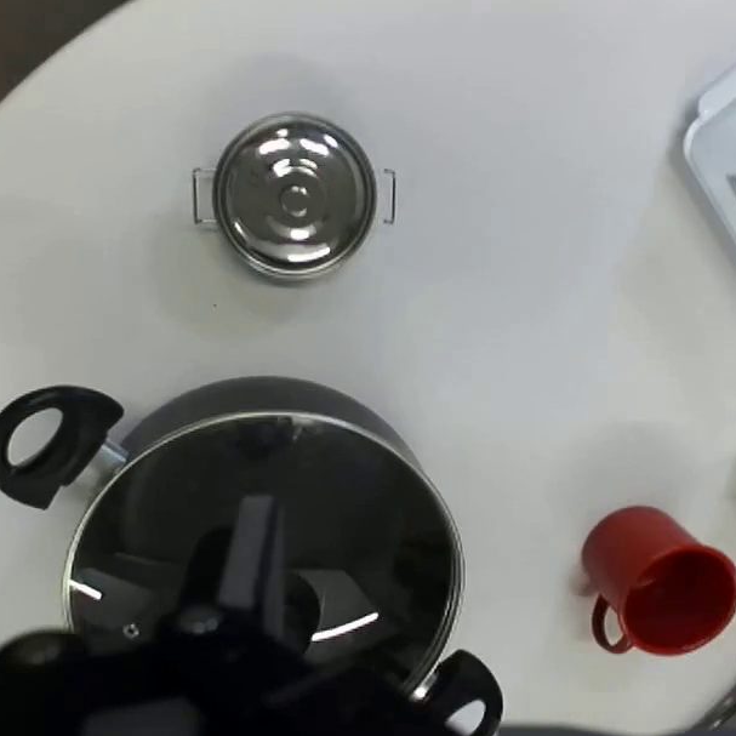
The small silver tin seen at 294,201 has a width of 99mm.
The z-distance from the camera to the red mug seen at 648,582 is 665mm.
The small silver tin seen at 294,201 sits 550mm from the camera.
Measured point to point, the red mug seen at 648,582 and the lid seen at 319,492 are 259mm apart.
